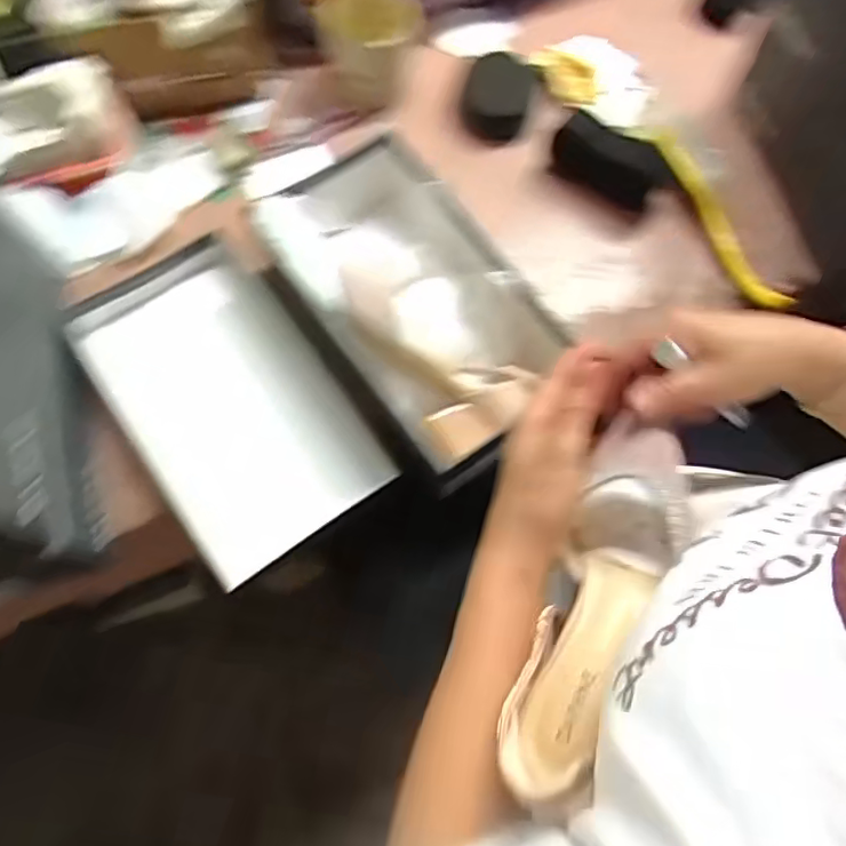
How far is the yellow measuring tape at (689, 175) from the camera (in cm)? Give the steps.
Endpoints: (549, 46), (794, 305)
Real size ~ 38.1 cm
Apparent size = sqrt((794 - 549)**2 + (305 - 46)**2) = 357 px
Focal length ~ 660 px
Distance = focal length * real size / apparent size = 660 * 38.1 / 357 = 70.4 cm
